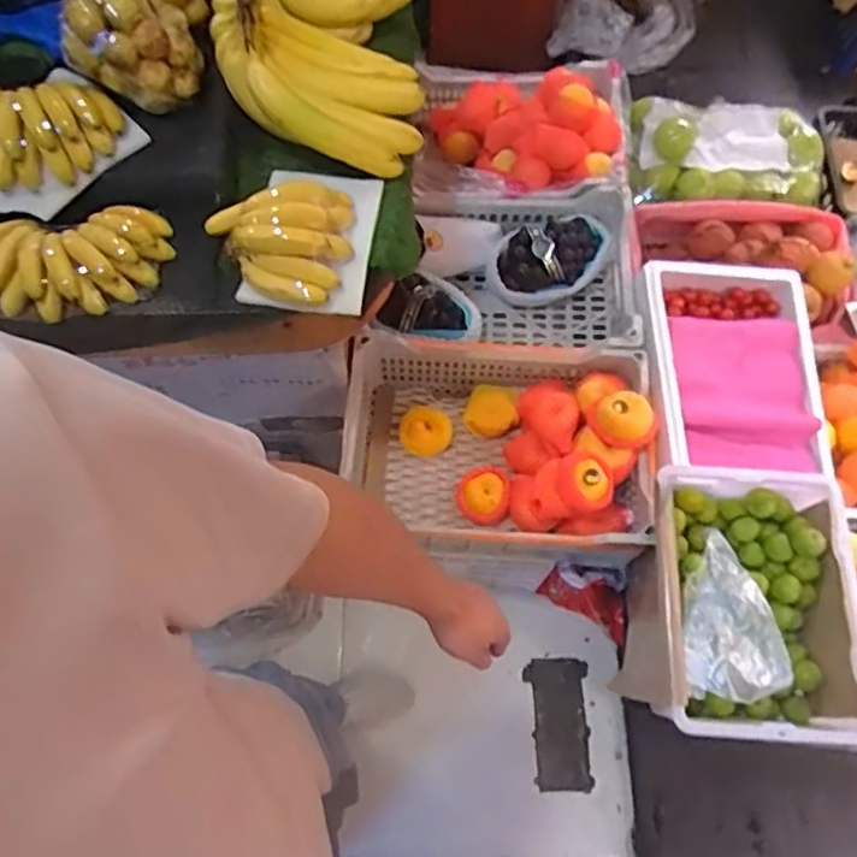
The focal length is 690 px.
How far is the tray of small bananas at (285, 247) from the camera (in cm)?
85.8
